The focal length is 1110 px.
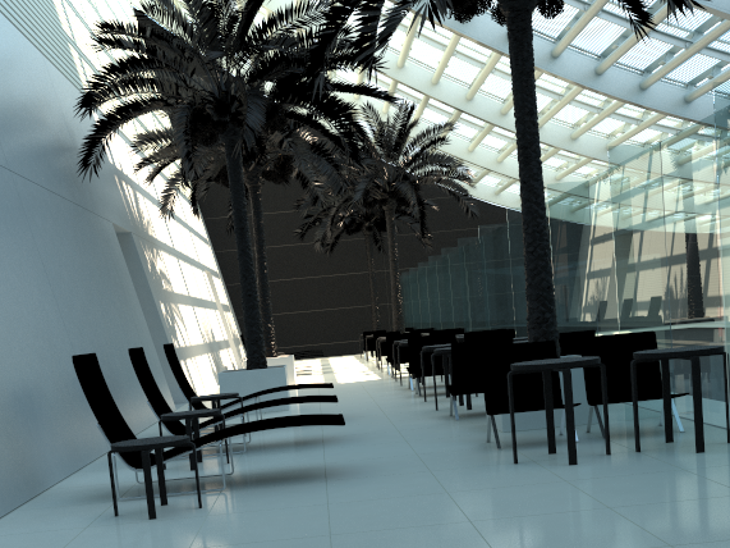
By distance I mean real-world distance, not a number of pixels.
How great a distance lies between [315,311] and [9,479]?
1302 inches

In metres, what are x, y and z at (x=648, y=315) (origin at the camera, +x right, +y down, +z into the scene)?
(2.77, 0.41, 10.98)

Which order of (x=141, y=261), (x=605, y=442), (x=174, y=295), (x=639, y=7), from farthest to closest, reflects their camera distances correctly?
1. (x=174, y=295)
2. (x=141, y=261)
3. (x=639, y=7)
4. (x=605, y=442)

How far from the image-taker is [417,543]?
585 cm

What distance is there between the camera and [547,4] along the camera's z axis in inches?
476

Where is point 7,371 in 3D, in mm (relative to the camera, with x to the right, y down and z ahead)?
(-3119, 850, 9686)

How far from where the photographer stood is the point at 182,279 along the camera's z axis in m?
27.0

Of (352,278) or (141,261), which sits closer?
(141,261)

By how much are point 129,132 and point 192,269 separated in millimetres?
5067

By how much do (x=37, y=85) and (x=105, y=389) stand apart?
27.3ft

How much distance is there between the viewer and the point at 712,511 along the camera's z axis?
6.02 metres

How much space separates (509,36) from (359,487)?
546 cm

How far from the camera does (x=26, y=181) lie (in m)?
13.3

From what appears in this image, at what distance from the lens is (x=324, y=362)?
35.7 metres

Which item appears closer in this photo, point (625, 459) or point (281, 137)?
point (625, 459)

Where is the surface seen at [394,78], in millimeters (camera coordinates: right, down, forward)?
(739, -4833, 29441)

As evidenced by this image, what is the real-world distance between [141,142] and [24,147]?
8331 mm

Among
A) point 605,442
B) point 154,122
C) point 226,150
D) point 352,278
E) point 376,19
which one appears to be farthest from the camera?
point 352,278

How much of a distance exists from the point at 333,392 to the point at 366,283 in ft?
72.4

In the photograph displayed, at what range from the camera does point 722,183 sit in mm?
8175

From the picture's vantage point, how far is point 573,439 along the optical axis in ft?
27.1

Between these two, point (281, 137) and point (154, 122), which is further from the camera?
point (154, 122)

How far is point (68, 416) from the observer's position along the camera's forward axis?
11262 mm
